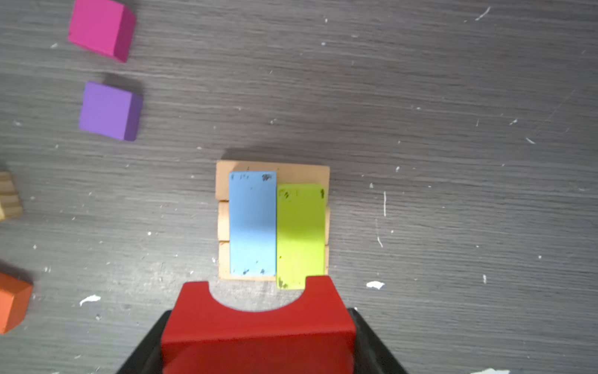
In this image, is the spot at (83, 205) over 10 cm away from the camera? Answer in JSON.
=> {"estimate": true}
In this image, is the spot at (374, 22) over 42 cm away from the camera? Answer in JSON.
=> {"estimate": false}
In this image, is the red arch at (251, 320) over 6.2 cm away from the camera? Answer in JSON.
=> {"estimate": true}
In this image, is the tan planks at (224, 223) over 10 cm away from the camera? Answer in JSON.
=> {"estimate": true}
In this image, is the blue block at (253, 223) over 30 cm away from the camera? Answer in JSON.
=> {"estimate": false}
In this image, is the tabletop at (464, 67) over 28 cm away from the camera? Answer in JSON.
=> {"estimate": false}
